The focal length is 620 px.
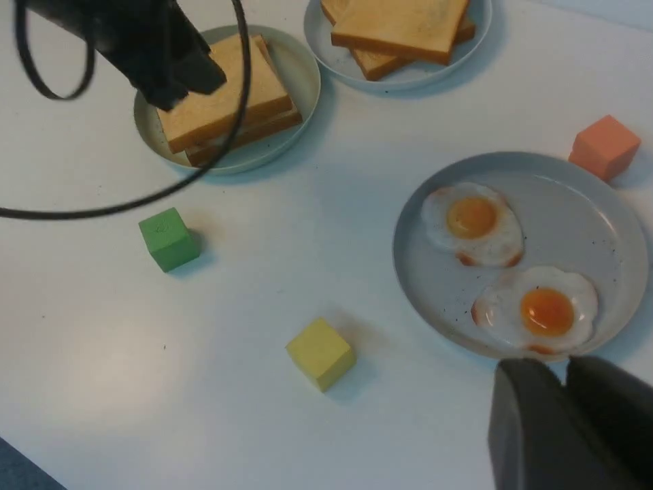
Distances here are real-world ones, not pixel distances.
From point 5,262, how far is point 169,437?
0.24 metres

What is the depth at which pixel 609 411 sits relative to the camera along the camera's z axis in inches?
3.64

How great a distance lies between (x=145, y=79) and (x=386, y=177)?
239mm

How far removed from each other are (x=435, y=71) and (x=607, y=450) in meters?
0.55

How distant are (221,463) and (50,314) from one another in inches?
8.03

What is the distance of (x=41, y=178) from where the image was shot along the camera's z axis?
0.60 metres

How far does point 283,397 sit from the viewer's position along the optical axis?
460 mm

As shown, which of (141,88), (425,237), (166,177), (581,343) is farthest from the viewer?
(166,177)

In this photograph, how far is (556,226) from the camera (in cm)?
50.3

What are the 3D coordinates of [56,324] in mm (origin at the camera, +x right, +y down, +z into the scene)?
(-229, 68, 515)

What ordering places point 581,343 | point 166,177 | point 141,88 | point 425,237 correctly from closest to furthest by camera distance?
point 141,88
point 581,343
point 425,237
point 166,177

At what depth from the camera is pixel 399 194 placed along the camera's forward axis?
1.775ft

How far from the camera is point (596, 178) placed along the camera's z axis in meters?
0.50

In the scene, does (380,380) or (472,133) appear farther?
(472,133)

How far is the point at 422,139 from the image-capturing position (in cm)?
57.0

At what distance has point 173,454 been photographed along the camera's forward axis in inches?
17.65

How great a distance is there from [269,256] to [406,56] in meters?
0.24

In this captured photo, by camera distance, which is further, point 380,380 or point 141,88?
point 380,380

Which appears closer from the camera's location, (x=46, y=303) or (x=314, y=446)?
(x=314, y=446)

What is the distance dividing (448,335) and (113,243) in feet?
1.00

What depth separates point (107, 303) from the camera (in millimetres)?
519

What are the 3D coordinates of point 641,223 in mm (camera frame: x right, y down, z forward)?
(249, -17, 501)

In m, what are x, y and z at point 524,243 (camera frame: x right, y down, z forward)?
(0.157, -0.001, 0.497)
